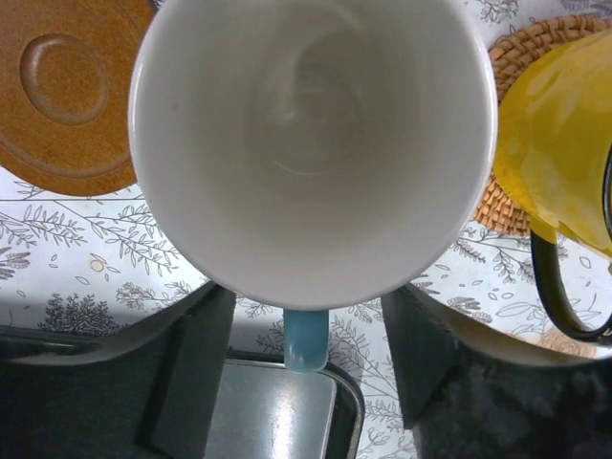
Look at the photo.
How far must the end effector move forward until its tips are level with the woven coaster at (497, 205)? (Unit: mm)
About 57 mm.
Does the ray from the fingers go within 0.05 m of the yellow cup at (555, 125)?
no
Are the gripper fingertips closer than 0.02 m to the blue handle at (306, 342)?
no
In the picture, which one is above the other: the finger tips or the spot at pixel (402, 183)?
The spot at pixel (402, 183) appears above the finger tips in the picture.
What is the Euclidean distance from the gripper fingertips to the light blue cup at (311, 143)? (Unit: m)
Roughly 0.066 m.
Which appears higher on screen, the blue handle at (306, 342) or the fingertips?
The fingertips are higher in the photo.
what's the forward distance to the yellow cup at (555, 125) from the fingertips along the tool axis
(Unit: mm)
About 31 mm along the axis.
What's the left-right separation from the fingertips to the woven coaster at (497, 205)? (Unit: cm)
10.0 cm to the right, roughly.
